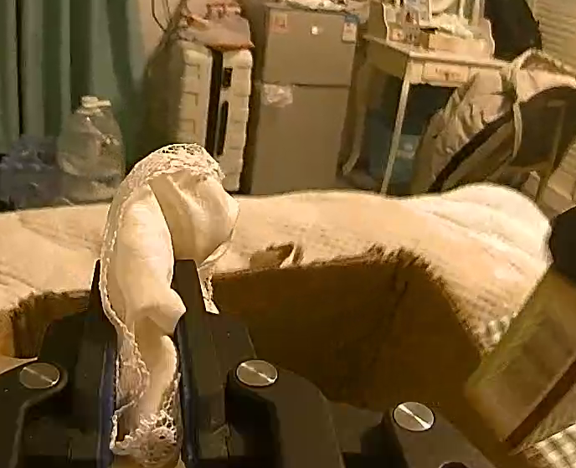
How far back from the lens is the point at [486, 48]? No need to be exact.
2.3 m
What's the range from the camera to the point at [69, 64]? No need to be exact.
1.9 m
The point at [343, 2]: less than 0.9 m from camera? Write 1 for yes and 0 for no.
0
